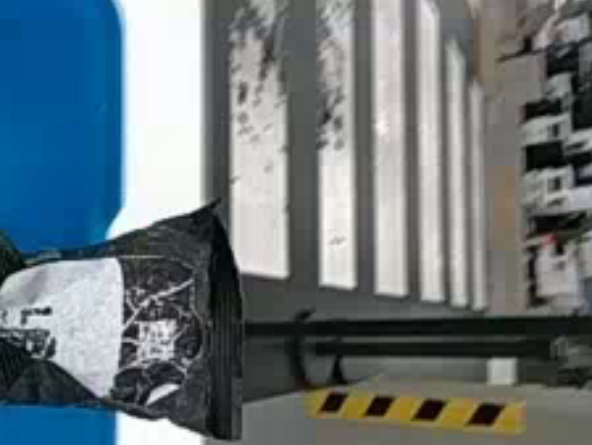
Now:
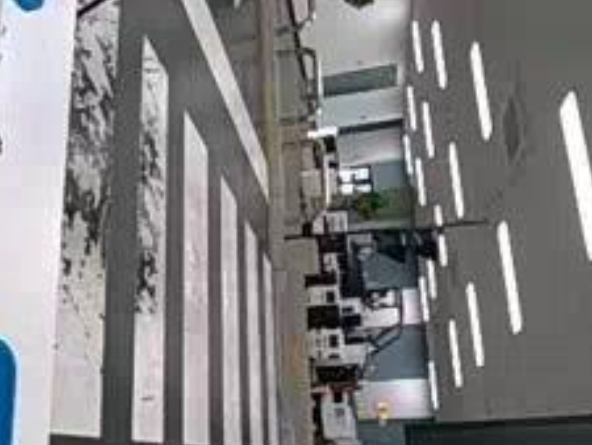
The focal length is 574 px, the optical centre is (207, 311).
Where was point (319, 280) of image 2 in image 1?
[542, 110]
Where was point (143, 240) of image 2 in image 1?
[325, 64]
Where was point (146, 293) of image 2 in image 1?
[331, 125]
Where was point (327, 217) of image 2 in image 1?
[558, 26]
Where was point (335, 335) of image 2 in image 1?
[559, 177]
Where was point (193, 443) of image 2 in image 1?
[387, 291]
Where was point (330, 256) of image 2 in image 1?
[559, 78]
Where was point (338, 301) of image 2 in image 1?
[565, 135]
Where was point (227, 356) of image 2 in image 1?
[425, 201]
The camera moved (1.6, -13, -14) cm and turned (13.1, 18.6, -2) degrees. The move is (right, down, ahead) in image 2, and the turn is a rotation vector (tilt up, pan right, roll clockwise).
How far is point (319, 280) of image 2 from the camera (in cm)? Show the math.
Same point in image 1: (542, 110)
Lens distortion: small
With the camera's turn undone = (542, 110) rotated by (-13.1, -18.6, 2) degrees = (319, 271)
Disparity in y = 271 - 280 = -9 px, too small to triangulate
Depth: about 704.4 cm
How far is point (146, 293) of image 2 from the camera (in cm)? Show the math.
Same point in image 1: (331, 125)
Lens distortion: small
With the camera's turn undone = (331, 125) rotated by (-13.1, -18.6, 2) degrees = (144, 266)
Disparity in y = 266 - 293 = -27 px
Pixels from centre = 266 - 311 = -45 px
Depth = (focal length * move down - pixels from centre * move ahead) / disparity = (574 * (-13) - (-45) * (-14)) / (-27) = (-7462 - 630) / (-27) = -8092 / (-27) = 299.7 cm
